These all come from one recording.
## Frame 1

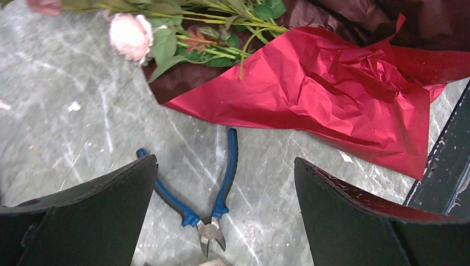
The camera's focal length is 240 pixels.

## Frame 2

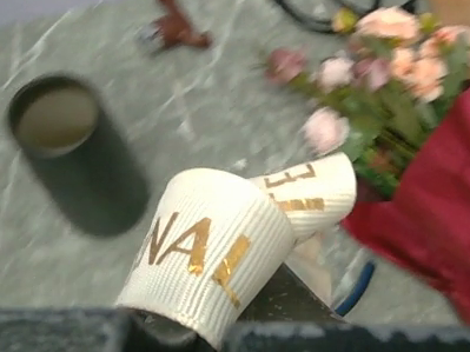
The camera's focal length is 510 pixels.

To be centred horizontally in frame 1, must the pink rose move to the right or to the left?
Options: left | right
right
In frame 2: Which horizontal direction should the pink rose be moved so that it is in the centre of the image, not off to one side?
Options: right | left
left
